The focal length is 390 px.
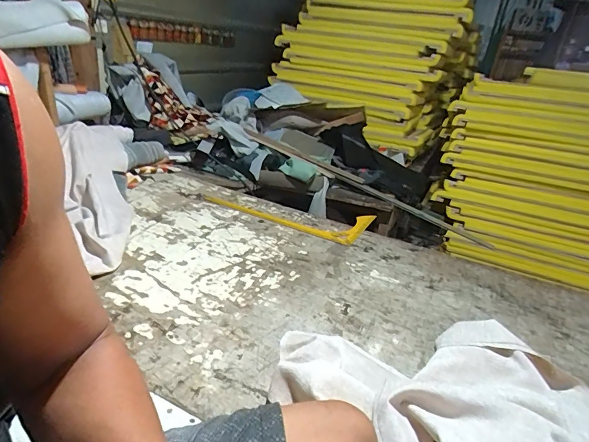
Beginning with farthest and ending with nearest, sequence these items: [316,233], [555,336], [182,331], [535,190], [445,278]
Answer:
[535,190] > [316,233] > [445,278] > [555,336] > [182,331]

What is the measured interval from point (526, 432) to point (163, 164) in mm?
1416

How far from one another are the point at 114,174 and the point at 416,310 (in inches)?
40.28

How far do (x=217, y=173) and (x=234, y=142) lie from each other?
0.595 feet

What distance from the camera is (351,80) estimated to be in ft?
7.87

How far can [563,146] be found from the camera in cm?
197.7

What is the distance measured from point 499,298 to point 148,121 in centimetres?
161.4

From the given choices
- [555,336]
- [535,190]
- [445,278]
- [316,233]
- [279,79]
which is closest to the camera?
[555,336]

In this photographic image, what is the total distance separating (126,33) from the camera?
1.82 metres

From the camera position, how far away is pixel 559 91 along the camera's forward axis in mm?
1859

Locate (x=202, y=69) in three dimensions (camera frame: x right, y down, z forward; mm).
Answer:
(-555, -912, 2353)

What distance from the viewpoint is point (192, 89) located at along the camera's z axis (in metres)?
2.39

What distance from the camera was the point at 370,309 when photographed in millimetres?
894

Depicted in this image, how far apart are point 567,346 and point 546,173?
1.48 m

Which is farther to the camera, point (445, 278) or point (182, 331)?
point (445, 278)

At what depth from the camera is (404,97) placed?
7.704ft

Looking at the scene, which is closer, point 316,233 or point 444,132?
point 316,233

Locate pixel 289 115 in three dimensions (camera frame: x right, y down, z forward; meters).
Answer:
(-0.025, -0.574, 2.127)

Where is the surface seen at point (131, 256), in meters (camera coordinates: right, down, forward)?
(-0.414, 0.090, 0.995)

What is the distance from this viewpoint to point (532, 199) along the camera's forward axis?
6.685ft

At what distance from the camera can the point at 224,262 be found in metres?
1.03

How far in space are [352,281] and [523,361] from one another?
1.355 feet

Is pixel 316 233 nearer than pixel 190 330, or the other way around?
pixel 190 330
